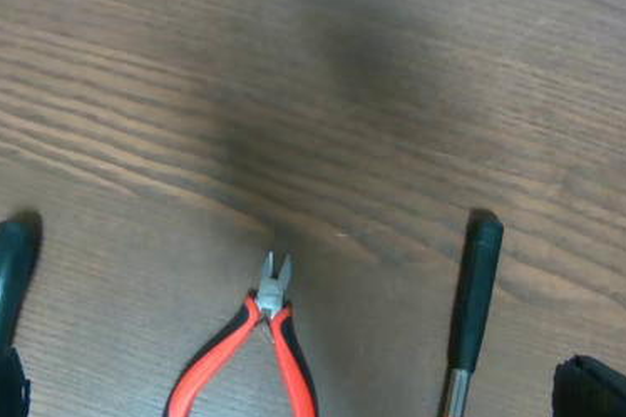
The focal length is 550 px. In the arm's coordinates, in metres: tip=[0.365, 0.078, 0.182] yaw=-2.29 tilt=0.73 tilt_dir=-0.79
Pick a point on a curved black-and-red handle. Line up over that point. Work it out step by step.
Curved black-and-red handle: at (215, 354)
Spot straight below the gripper: (266, 356)
Error right in the picture ≈ -0.025 m
Error up in the picture ≈ 0.000 m
Picture right, in the arm's axes = (cos(yaw), sin(yaw)) = (cos(-2.29), sin(-2.29)) = (-0.659, -0.752)
Picture up, in the arm's axes = (-sin(yaw), cos(yaw)) = (0.752, -0.659)
Move = error right * picture right + error up * picture up = -0.025 * (-0.659, -0.752) + 0.000 * (0.752, -0.659) = (0.016, 0.019) m
Target = tip + move = (0.365, 0.078) + (0.016, 0.019) = (0.381, 0.097) m
Distance to move = sqrt(0.016^2 + 0.019^2) = 0.025 m
Lined up before the move (within 0.02 m)? 0.025 >= 0.02, so no
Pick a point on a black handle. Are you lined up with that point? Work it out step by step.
Black handle: at (482, 228)
Spot straight below the gripper: (266, 356)
Error right in the picture ≈ 0.115 m
Error up in the picture ≈ 0.066 m
Picture right, in the arm's axes = (cos(yaw), sin(yaw)) = (cos(-2.29), sin(-2.29)) = (-0.659, -0.752)
Picture up, in the arm's axes = (-sin(yaw), cos(yaw)) = (0.752, -0.659)
Move = error right * picture right + error up * picture up = 0.115 * (-0.659, -0.752) + 0.066 * (0.752, -0.659) = (-0.026, -0.130) m
Target = tip + move = (0.365, 0.078) + (-0.026, -0.130) = (0.339, -0.052) m
Distance to move = sqrt((-0.026)^2 + (-0.130)^2) = 0.133 m
Lined up (within 0.02 m)? 0.133 >= 0.02, so no
